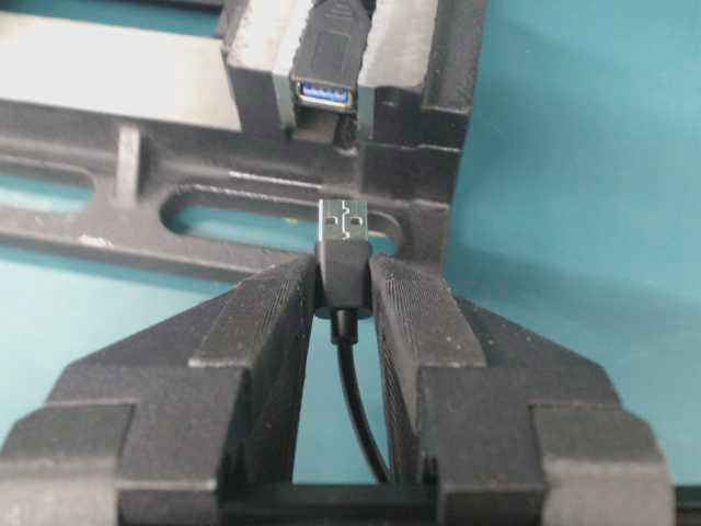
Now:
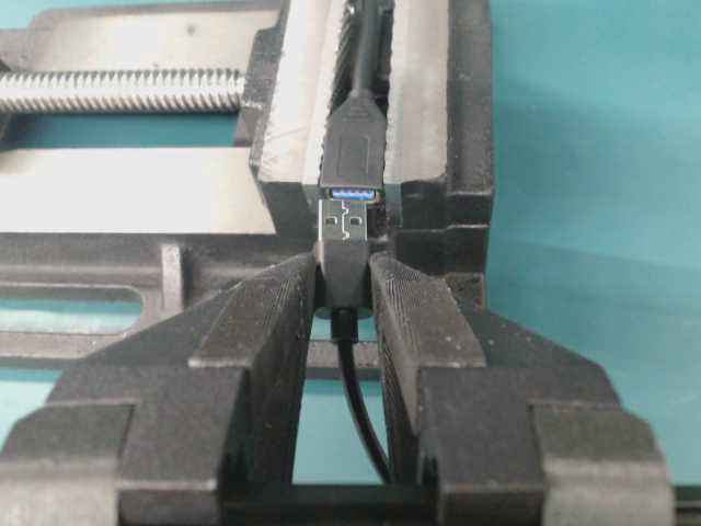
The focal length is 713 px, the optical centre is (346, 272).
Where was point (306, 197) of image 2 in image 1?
[275, 90]
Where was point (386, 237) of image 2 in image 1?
[354, 150]
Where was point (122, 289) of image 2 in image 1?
[74, 172]
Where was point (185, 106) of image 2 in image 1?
out of view
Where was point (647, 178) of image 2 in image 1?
[633, 135]
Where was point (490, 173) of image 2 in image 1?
[470, 93]
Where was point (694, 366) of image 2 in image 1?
[651, 323]
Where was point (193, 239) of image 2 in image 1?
[154, 126]
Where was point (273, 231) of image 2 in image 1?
[238, 128]
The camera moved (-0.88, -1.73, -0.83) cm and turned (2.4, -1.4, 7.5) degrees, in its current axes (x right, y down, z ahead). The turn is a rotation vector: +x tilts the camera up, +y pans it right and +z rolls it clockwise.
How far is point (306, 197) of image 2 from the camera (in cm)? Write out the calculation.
In image 1: (275, 90)
Lens distortion: small
Corrected for the turn = (275, 90) rotated by (-2.4, 1.4, -7.5) degrees = (272, 131)
Disparity in y = 131 − 197 = -66 px
Pixels from centre = 131 − 272 = -141 px
Depth = (focal length × move down − pixels from centre × move ahead) ÷ disparity = (713 × (-1.73) − (-141) × (-0.83)) ÷ (-66) = (-1233.49 − 117.03) ÷ (-66) = -1350.52 ÷ (-66) = 20.5 cm
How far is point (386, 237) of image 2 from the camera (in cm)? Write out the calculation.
In image 1: (354, 150)
Lens distortion: small
Corrected for the turn = (354, 150) rotated by (-2.4, 1.4, -7.5) degrees = (357, 179)
Disparity in y = 179 − 237 = -58 px
Pixels from centre = 179 − 272 = -93 px
Depth = (focal length × move down − pixels from centre × move ahead) ÷ disparity = (713 × (-1.73) − (-93) × (-0.83)) ÷ (-58) = (-1233.49 − 77.19) ÷ (-58) = -1310.68 ÷ (-58) = 22.6 cm
